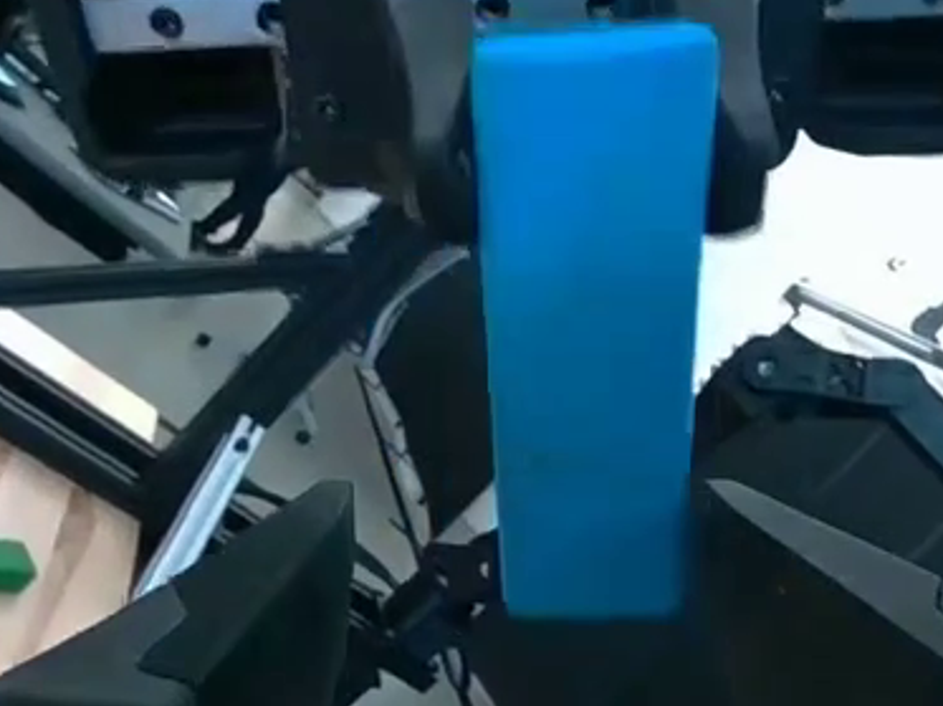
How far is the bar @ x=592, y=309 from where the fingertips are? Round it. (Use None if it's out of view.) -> roughly 3 centimeters
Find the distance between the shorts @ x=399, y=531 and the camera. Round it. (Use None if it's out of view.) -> None
